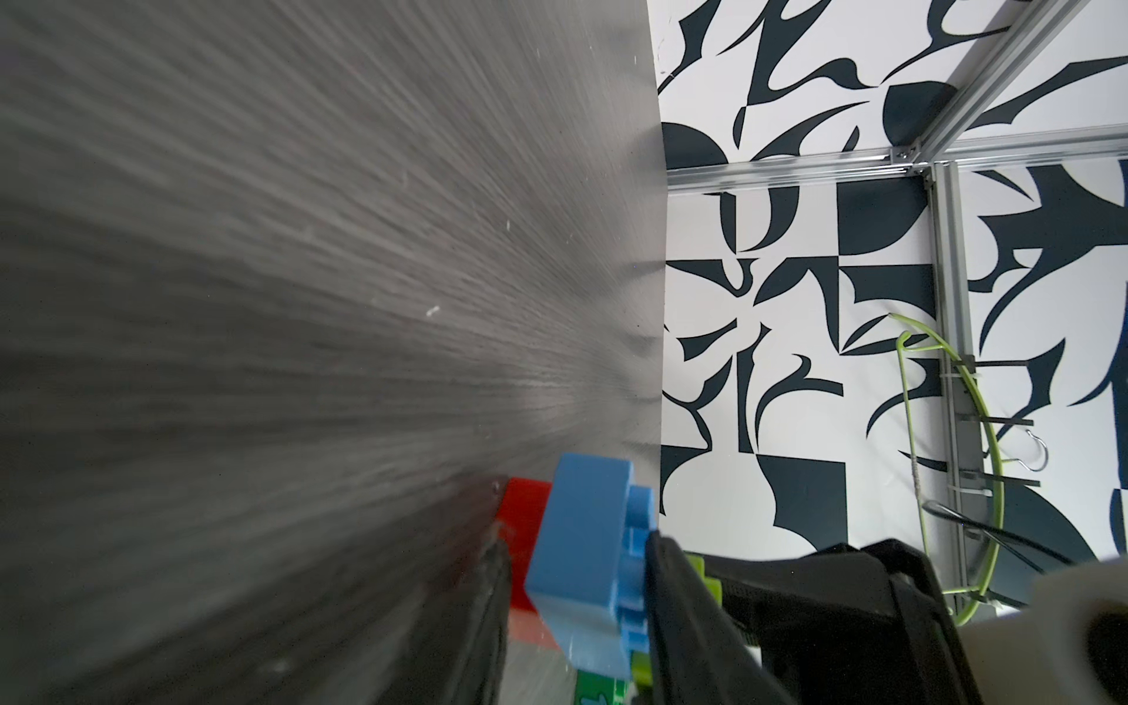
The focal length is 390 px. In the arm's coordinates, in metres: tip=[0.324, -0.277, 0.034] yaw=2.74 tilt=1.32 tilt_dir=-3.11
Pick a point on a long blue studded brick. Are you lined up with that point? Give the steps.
Long blue studded brick: at (581, 549)
Spot straight below the gripper: (575, 562)
Error right in the image ≈ -0.010 m
Error up in the image ≈ 0.009 m
Image right, in the arm's axes = (cos(yaw), sin(yaw)) = (cos(2.74), sin(2.74)) = (-0.920, 0.391)
Image up, in the arm's axes = (-sin(yaw), cos(yaw)) = (-0.391, -0.920)
Move = error right · image right + error up · image up = -0.010 · (-0.920, 0.391) + 0.009 · (-0.391, -0.920) = (0.006, -0.012) m
New position = tip + move = (0.324, -0.277) + (0.006, -0.012) = (0.330, -0.289) m
Length of the move = √(0.006² + (-0.012)²) = 0.013 m
Lined up (within 0.02 m)? 0.013 < 0.02, so yes
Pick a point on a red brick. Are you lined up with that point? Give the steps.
Red brick: at (525, 525)
Spot straight below the gripper: (575, 562)
Error right in the image ≈ 0.007 m, ignoring height (the point only appears left of the landing spot because of the viewpoint)
Error up in the image ≈ 0.003 m
Image right, in the arm's axes = (cos(yaw), sin(yaw)) = (cos(2.74), sin(2.74)) = (-0.920, 0.391)
Image up, in the arm's axes = (-sin(yaw), cos(yaw)) = (-0.391, -0.920)
Move = error right · image right + error up · image up = 0.007 · (-0.920, 0.391) + 0.003 · (-0.391, -0.920) = (-0.008, 0.000) m
New position = tip + move = (0.324, -0.277) + (-0.008, 0.000) = (0.316, -0.277) m
Length of the move = √((-0.008)² + 0.000²) = 0.008 m
Lined up (within 0.02 m)? 0.008 < 0.02, so yes
